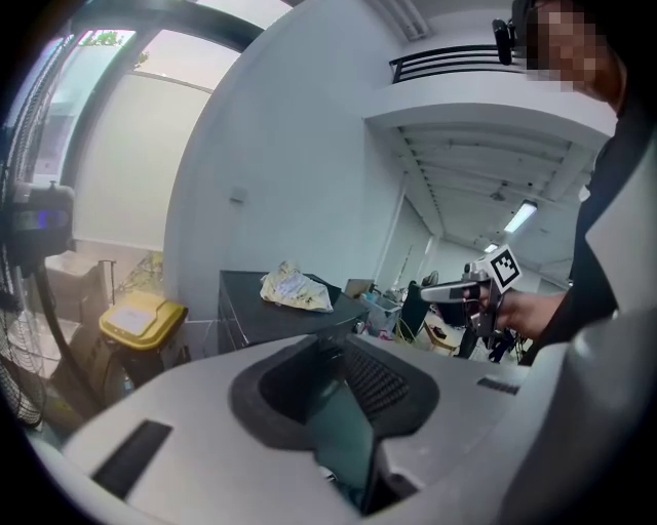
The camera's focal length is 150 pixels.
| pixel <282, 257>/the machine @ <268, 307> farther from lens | pixel <282, 257> |
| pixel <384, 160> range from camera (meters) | 1.642 |
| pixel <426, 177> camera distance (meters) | 2.365 |
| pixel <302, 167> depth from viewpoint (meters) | 1.022 |
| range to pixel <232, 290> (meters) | 0.534 |
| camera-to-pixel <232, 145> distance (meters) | 0.677 |
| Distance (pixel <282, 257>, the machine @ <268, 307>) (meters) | 0.677 |
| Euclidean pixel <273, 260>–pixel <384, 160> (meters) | 1.740 |
